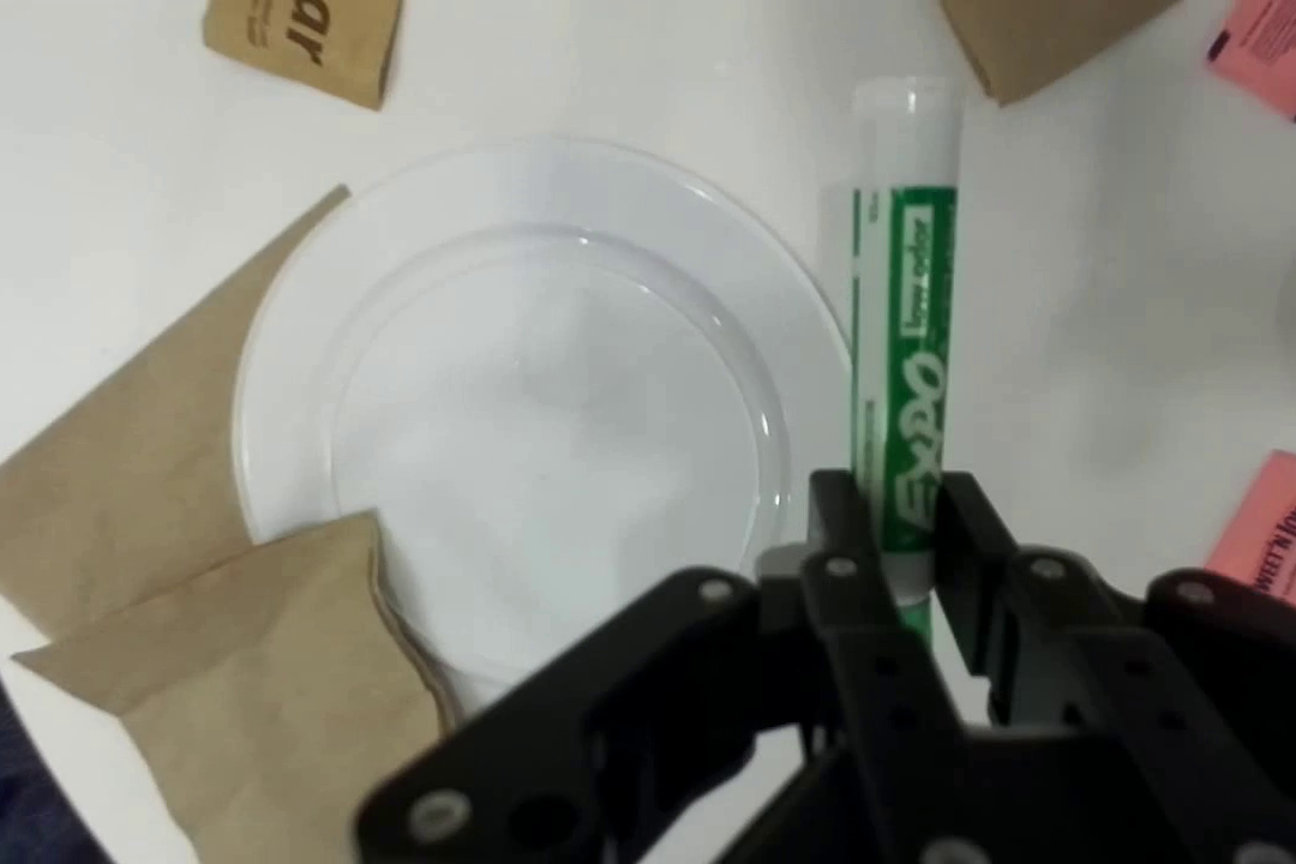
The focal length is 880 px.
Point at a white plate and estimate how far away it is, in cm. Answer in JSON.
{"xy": [545, 367], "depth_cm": 25.5}
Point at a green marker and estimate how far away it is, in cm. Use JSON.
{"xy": [907, 109], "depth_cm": 14.4}
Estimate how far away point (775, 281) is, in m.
0.251
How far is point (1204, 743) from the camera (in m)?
0.084
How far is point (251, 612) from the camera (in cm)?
26.0
